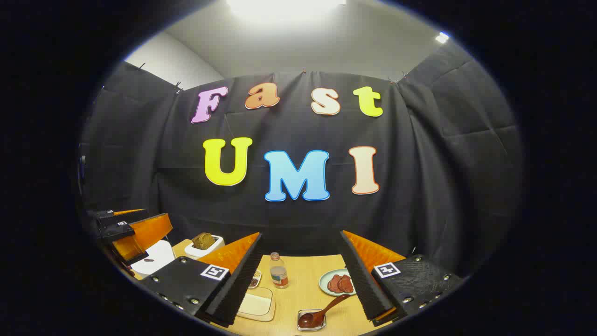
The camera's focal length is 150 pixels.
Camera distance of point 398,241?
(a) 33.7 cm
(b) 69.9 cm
(b) 69.9 cm
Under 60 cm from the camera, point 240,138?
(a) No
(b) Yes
(a) No
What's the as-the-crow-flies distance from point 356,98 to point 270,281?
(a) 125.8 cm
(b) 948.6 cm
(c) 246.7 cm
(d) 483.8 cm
(a) 125.8 cm
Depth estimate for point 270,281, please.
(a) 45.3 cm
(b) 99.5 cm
(a) 45.3 cm
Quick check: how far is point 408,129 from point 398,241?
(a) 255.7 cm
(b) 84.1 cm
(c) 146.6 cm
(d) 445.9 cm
(b) 84.1 cm
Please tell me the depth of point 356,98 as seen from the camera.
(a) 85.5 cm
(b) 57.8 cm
(a) 85.5 cm
